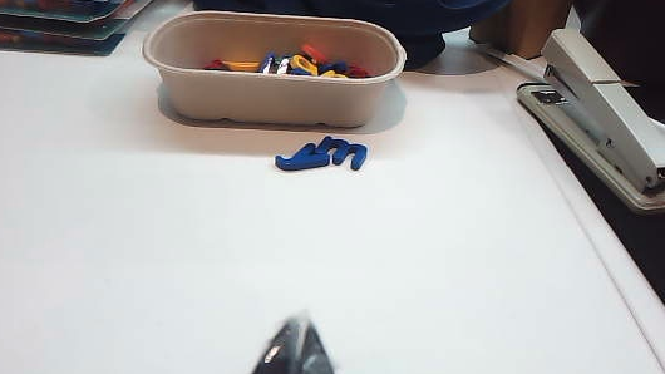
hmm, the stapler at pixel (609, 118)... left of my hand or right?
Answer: Right.
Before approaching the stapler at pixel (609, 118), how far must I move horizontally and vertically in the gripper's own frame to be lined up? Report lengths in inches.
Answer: Right by 7.0 inches / down by 4.8 inches.
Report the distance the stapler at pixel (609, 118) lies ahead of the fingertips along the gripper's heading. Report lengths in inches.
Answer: 10.7 inches.
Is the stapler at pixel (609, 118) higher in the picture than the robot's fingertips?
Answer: Yes.
